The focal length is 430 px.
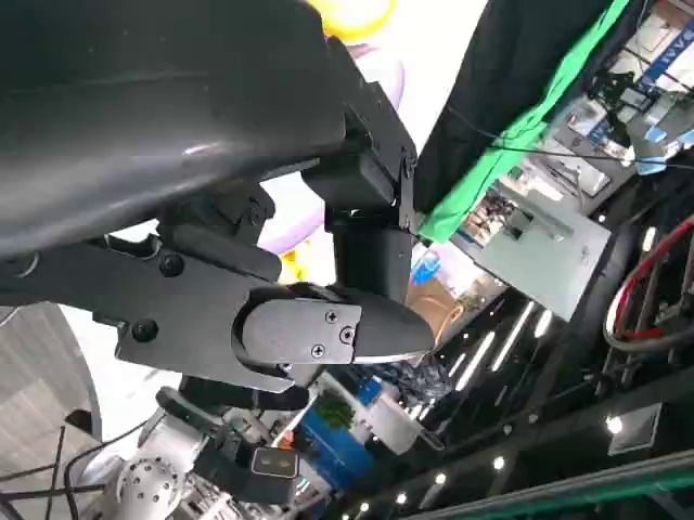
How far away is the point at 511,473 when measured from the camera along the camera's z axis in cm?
341.3

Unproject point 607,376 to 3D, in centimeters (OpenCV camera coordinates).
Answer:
(206.0, 93.3, 342.1)

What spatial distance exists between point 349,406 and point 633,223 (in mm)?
4032

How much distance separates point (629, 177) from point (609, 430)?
3986 mm

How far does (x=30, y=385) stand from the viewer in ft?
4.91

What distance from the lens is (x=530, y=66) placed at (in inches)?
30.53

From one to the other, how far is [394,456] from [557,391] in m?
2.40

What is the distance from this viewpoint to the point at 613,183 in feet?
18.17

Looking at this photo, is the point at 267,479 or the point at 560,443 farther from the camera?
the point at 560,443

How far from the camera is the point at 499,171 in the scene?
112.6 centimetres

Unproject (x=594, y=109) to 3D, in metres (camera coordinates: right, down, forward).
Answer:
(3.853, -2.431, 6.737)

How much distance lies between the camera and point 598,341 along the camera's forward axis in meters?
4.12

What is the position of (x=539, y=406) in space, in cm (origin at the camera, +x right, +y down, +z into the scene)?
(164.3, 128.5, 373.9)

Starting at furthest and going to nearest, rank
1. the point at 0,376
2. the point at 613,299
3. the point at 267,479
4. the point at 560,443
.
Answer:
the point at 613,299 → the point at 560,443 → the point at 0,376 → the point at 267,479

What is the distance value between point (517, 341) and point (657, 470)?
9.415 ft

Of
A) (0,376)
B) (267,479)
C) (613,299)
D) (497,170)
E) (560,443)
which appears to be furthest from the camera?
(613,299)

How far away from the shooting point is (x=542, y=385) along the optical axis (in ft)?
12.95

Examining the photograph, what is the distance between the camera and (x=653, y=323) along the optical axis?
11.850 feet

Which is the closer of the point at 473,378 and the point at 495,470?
the point at 495,470

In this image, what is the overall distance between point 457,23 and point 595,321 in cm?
451.9

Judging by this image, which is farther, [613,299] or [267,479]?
[613,299]

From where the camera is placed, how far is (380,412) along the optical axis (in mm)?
5411

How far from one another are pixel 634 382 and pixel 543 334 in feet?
4.58
